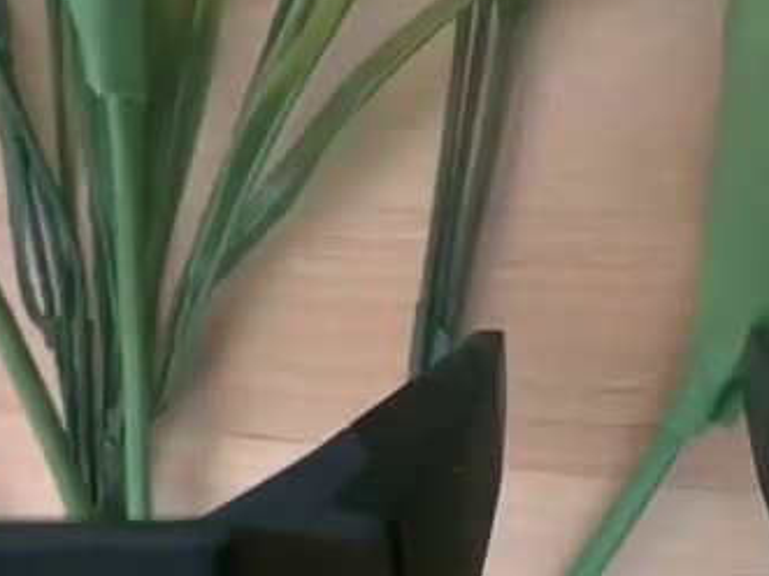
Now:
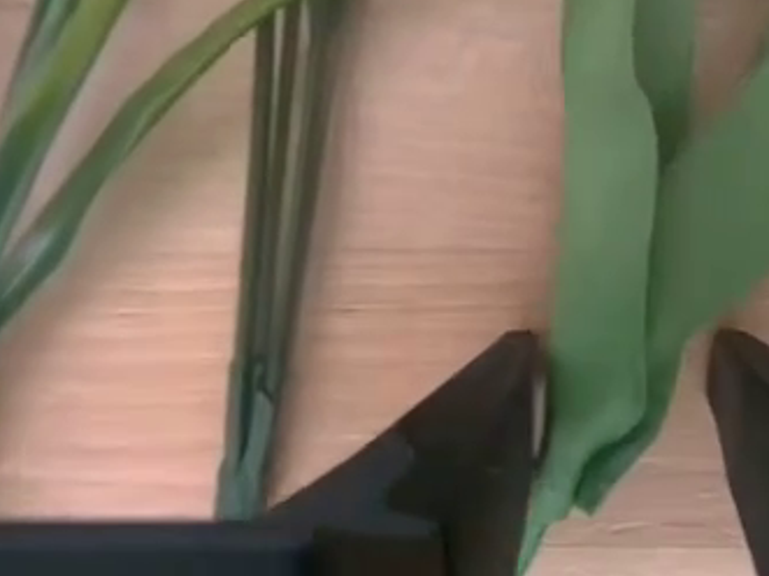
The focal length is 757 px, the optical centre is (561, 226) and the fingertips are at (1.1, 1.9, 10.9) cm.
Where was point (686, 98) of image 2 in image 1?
out of view
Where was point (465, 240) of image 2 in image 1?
[627, 206]
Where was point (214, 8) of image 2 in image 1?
[422, 0]
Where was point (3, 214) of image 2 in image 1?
[252, 164]
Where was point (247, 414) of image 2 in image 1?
[428, 345]
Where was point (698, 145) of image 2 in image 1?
out of view
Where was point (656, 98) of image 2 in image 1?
out of view
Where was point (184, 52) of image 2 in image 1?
[400, 37]
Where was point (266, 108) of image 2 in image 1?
[459, 85]
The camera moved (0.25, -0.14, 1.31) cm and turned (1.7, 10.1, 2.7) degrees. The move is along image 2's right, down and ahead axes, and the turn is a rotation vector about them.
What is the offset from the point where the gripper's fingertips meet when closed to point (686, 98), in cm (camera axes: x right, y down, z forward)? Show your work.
Same point in image 1: out of view, so can't triangulate
Depth by eye ~ 9.1 cm
Right of the camera = (x - centre x) * depth / focal length = (686 - 561) * 9.1 / 757 = 1.5 cm
Down from the camera = (y - centre y) * depth / focal length = (98 - 226) * 9.1 / 757 = -1.5 cm
Offset = (right, down, depth) - fingertips = (1.5, -1.5, 9.1) - (1.1, 1.9, 10.9) = (0.4, -3.4, -1.8) cm
Between the fingers? no
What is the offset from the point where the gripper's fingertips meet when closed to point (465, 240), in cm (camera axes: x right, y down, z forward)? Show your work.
Same point in image 1: (627, 206)
Lens distortion: small
Corrected for the turn = (627, 206) rotated by (-1.7, -10.1, -2.7) degrees = (493, 229)
Disparity in x = 493 - 465 = 28 px
Pixels from centre = 493 - 561 = -68 px
Depth = (focal length * move right - pixels from centre * move ahead) / disparity = (757 * 0.25 - (-68) * 1.31) / 28 = (189.25 - (-89.08)) / 28 = 278.33 / 28 = 9.9 cm
Right of the camera = (x - centre x) * depth / focal length = (465 - 561) * 9.9 / 757 = -1.3 cm
Down from the camera = (y - centre y) * depth / focal length = (240 - 226) * 9.9 / 757 = 0.2 cm
Offset = (right, down, depth) - fingertips = (-1.3, 0.2, 9.9) - (1.1, 1.9, 10.9) = (-2.4, -1.7, -1.0) cm
Between the fingers? no
